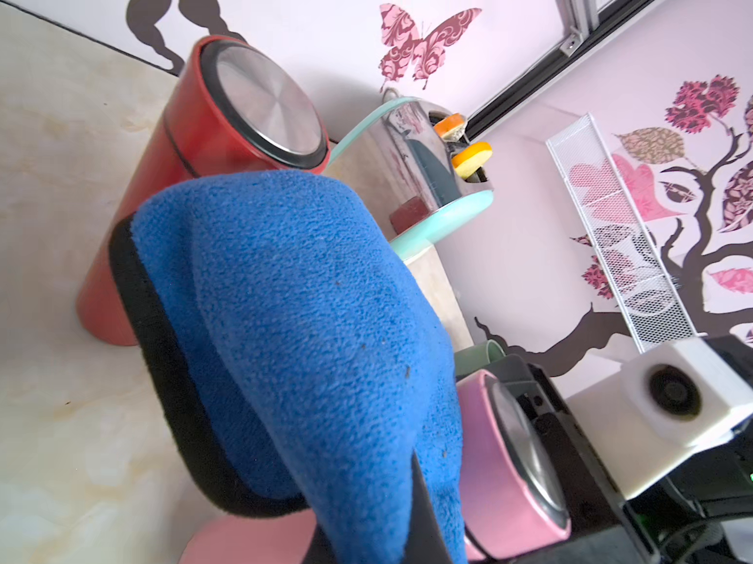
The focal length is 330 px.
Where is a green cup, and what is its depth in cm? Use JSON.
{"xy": [482, 352], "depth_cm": 54.5}
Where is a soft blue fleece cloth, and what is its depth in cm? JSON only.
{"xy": [313, 338], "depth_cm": 7.8}
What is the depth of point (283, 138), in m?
0.134
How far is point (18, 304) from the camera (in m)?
0.220
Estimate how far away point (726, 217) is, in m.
0.521
